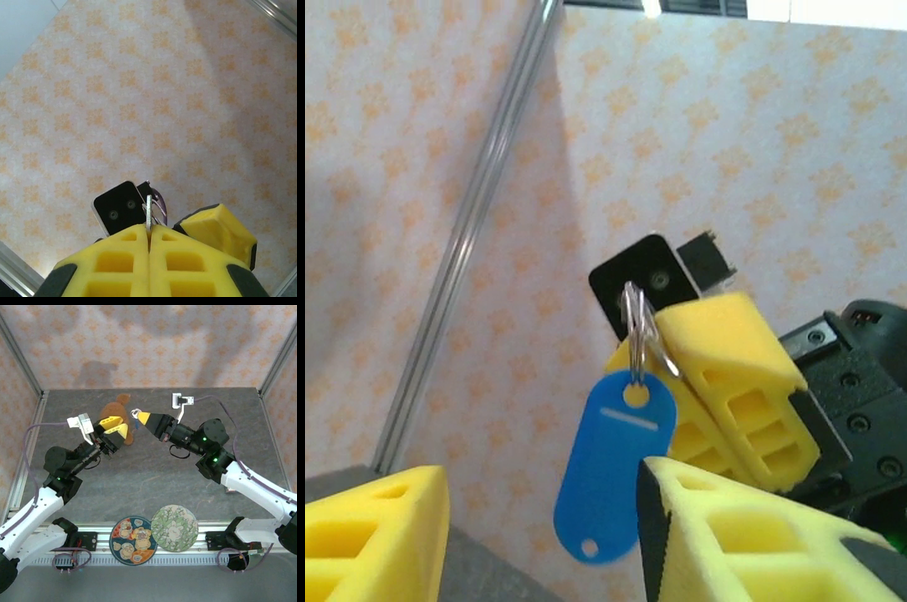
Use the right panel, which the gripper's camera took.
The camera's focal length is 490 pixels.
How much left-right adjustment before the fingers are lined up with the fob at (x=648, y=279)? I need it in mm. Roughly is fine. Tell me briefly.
Something like 45mm to the right.
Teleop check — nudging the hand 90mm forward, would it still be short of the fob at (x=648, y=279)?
Yes.
